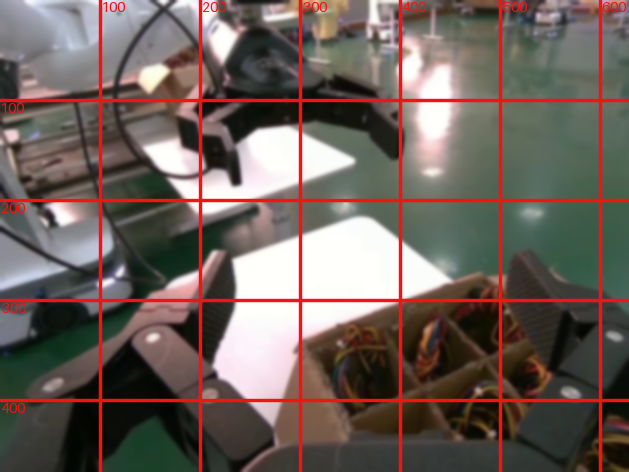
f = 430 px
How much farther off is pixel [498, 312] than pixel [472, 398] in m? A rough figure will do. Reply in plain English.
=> About 0.1 meters.
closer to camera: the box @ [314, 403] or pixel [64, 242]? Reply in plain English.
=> The box @ [314, 403] is closer to the camera.
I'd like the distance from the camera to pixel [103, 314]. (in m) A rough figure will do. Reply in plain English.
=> The depth is 1.9 meters.
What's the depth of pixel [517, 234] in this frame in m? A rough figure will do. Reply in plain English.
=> About 2.2 meters from the camera.
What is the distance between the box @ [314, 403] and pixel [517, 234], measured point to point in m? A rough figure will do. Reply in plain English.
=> Straight line: 2.0 meters.
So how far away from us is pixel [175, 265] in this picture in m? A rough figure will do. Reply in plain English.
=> The camera is 2.1 meters from pixel [175, 265].
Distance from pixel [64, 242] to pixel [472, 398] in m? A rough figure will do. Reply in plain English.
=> Looks like 1.9 meters.
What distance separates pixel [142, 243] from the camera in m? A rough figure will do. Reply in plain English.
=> The depth is 2.3 meters.
